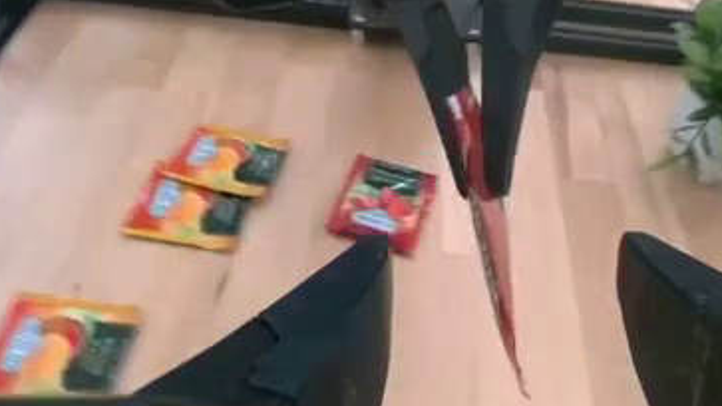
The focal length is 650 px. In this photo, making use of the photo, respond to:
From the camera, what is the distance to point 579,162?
0.521 m

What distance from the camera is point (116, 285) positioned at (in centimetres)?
43.6

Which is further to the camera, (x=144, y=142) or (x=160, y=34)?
(x=160, y=34)

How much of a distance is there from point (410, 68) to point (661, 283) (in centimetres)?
51.4

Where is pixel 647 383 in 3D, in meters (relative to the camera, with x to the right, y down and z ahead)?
(0.043, 0.027, 0.094)

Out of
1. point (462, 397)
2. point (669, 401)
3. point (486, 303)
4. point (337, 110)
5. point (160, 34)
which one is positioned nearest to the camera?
point (669, 401)

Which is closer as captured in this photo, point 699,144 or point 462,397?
point 462,397

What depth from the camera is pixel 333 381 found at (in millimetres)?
80

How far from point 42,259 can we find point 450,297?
267mm

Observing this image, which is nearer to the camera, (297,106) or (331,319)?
(331,319)

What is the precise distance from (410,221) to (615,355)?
6.56 inches

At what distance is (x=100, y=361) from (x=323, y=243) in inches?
6.01

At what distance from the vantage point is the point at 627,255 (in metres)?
0.102

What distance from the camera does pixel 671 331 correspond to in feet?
0.283

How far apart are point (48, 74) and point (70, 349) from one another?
0.260m

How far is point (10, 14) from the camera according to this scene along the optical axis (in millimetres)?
595

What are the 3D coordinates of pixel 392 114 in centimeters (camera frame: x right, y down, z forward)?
(2.8, -7.6, 54.7)

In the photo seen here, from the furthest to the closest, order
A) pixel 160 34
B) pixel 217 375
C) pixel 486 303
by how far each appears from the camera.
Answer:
pixel 160 34 → pixel 486 303 → pixel 217 375

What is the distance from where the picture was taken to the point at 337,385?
81mm

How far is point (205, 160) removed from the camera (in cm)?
49.6

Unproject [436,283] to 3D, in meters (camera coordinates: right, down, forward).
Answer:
(0.053, 0.054, 0.444)

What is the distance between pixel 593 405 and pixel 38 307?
0.345 meters

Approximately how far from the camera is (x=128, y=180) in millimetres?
490
